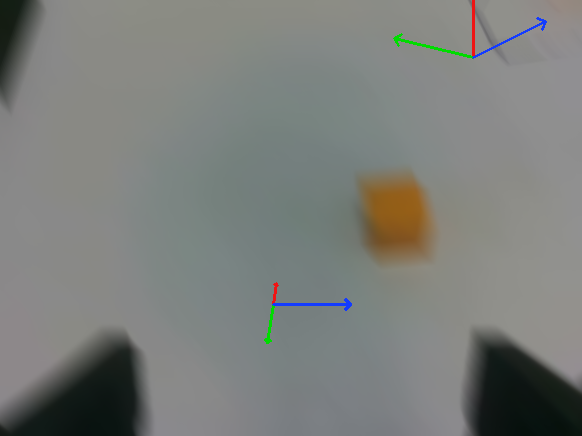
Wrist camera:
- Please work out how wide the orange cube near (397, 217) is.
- 4.6 centimetres
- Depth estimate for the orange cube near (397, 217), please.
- 33.6 centimetres
